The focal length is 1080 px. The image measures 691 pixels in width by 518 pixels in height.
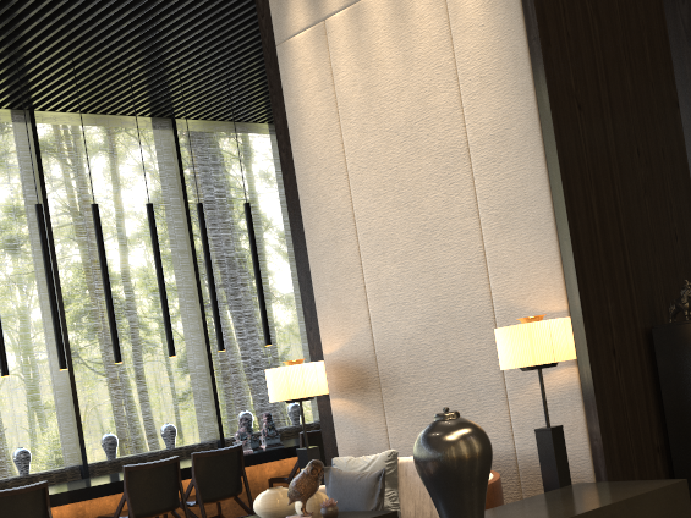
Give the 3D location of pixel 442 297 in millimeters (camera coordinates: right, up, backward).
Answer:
(549, -223, -6199)

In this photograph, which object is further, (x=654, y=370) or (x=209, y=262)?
(x=209, y=262)

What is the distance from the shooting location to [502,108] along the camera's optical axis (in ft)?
19.2

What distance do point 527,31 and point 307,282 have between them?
2.19 meters

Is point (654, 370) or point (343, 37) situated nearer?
point (654, 370)

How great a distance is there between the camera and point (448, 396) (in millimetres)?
6184

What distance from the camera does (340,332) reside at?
6824 millimetres

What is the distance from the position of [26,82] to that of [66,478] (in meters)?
3.33

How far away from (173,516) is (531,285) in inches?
158

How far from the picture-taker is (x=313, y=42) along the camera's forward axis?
6912 millimetres

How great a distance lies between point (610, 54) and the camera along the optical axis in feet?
19.9

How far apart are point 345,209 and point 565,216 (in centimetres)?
164

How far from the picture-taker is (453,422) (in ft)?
13.7

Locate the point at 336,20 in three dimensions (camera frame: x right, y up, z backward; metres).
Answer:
(-0.06, 1.43, -6.75)

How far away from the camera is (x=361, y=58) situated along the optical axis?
661cm

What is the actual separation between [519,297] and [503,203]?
0.51m

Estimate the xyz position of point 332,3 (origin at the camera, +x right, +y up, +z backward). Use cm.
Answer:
(-9, 154, -678)

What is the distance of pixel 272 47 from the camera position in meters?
7.20

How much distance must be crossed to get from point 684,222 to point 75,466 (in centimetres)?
559

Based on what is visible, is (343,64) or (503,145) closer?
(503,145)

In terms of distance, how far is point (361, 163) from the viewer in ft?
21.8

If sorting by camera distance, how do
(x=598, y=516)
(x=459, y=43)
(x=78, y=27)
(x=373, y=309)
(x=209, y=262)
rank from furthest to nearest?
(x=209, y=262) → (x=78, y=27) → (x=373, y=309) → (x=459, y=43) → (x=598, y=516)

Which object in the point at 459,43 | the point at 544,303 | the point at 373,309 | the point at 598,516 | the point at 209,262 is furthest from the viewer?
the point at 209,262
